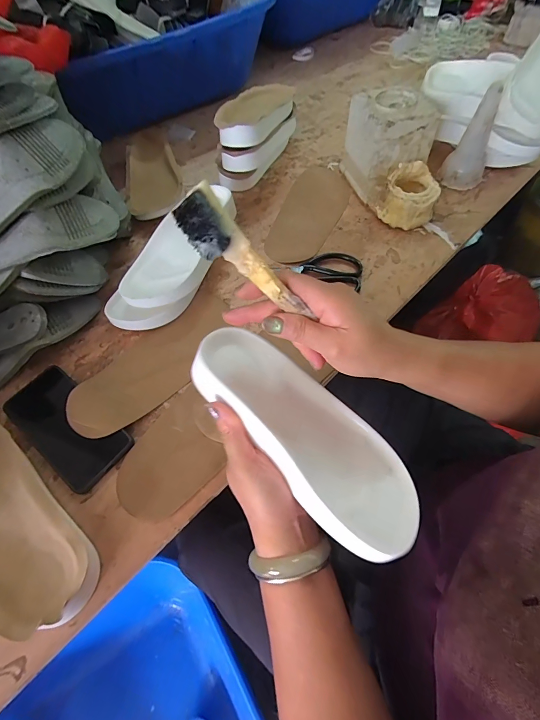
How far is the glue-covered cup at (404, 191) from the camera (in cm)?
53.6
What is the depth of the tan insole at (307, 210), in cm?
58.5
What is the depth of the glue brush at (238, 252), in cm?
23.5
